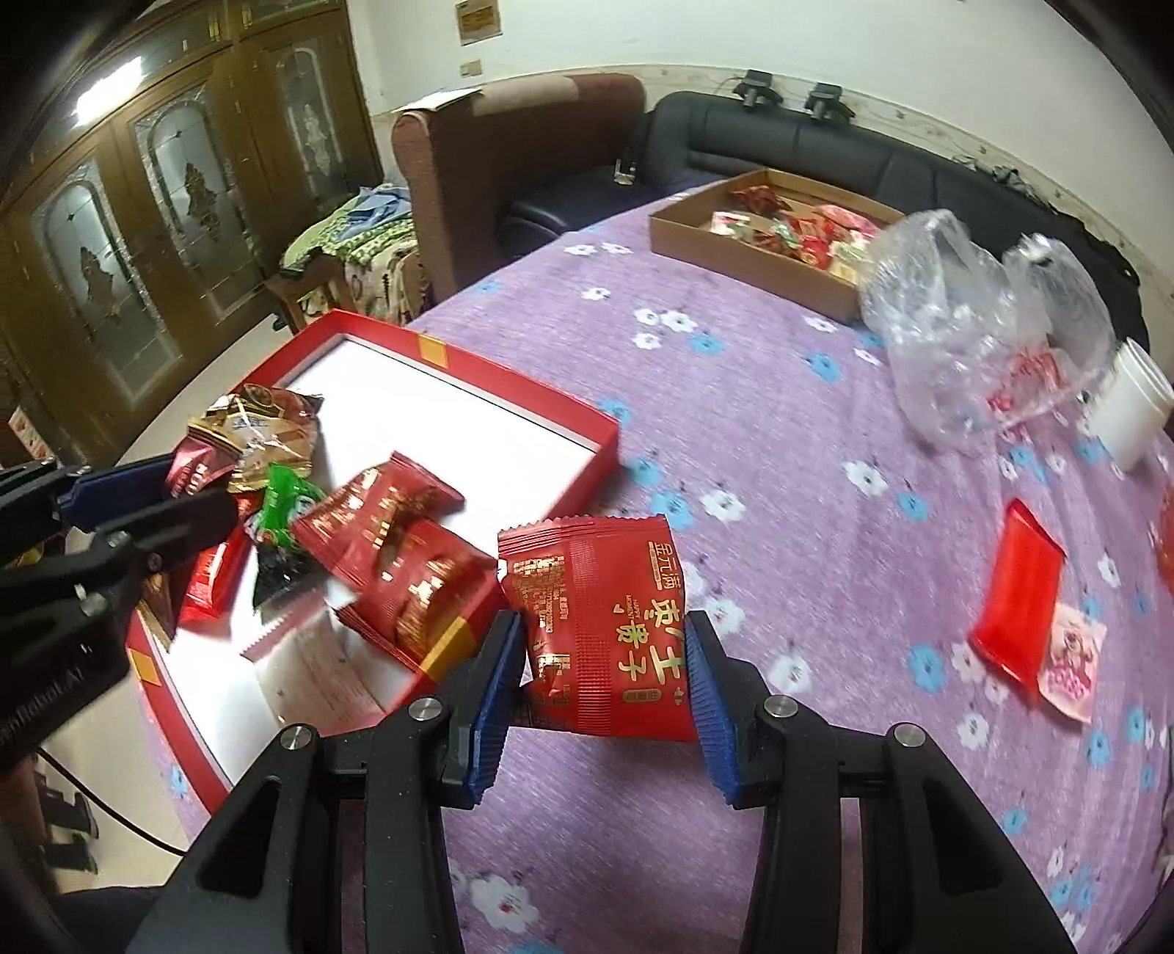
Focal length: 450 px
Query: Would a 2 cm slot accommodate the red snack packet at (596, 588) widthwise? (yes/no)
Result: no
